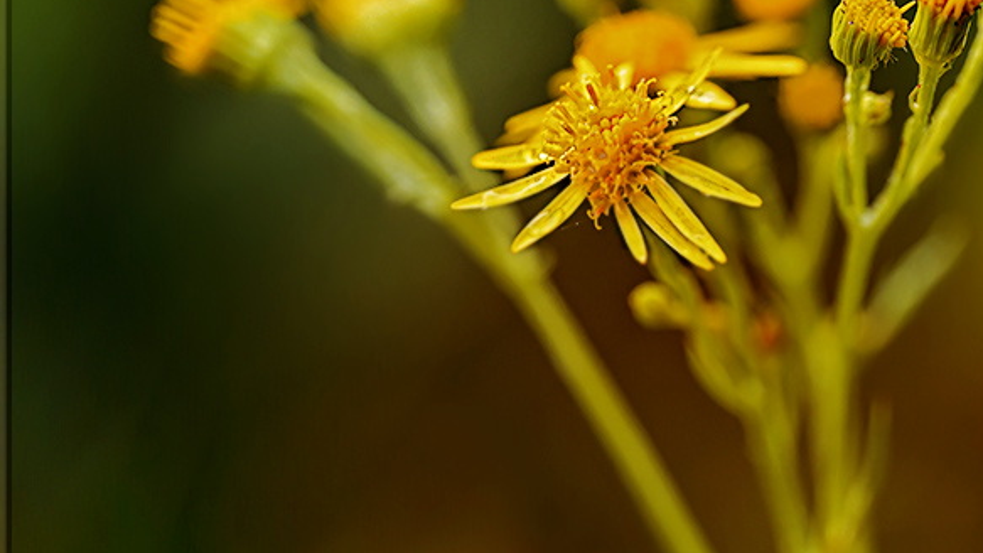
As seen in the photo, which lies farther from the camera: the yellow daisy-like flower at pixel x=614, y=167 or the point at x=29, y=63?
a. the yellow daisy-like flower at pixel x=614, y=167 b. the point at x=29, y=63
b

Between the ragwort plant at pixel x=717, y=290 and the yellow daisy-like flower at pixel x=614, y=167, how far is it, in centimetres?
1.5cm

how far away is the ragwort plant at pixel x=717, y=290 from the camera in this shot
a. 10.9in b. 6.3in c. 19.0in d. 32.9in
b

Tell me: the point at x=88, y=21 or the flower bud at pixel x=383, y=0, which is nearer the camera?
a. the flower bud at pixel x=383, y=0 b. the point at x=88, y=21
a

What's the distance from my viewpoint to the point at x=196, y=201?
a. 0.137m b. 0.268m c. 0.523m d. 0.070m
b

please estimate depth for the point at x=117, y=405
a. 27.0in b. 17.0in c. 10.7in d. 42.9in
c

